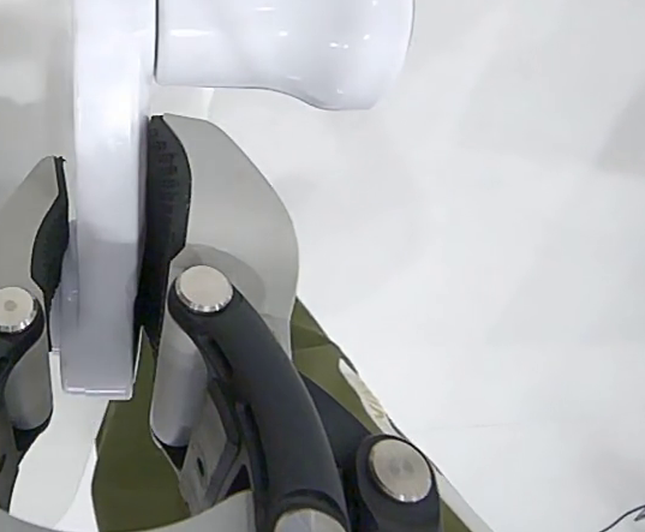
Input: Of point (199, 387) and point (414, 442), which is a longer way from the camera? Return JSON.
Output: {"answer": "point (414, 442)"}
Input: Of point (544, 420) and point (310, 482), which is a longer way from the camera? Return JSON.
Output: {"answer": "point (544, 420)"}
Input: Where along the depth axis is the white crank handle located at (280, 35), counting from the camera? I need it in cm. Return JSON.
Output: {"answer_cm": 10.0}
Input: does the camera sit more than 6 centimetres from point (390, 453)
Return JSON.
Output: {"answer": true}
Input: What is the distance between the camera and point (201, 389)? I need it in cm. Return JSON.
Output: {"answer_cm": 8.7}
